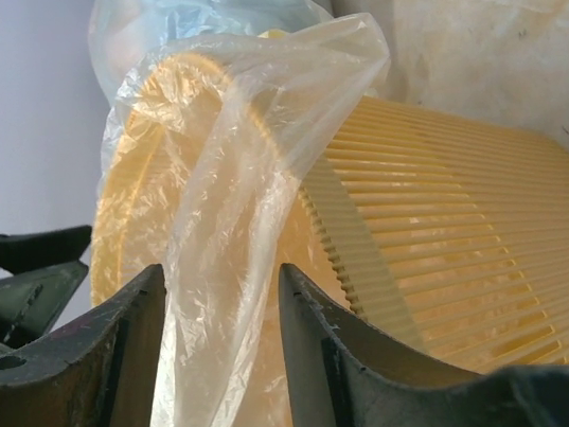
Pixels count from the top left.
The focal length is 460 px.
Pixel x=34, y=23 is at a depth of 68 cm.
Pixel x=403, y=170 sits 23 cm from the camera.
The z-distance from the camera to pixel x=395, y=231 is 20 cm.
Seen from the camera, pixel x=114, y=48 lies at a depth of 55 cm.
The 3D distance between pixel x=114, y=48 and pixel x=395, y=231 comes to 48 cm.
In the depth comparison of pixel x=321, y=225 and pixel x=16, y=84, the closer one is pixel x=321, y=225.
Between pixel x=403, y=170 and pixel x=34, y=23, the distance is 70 cm.
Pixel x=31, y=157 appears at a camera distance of 69 cm.
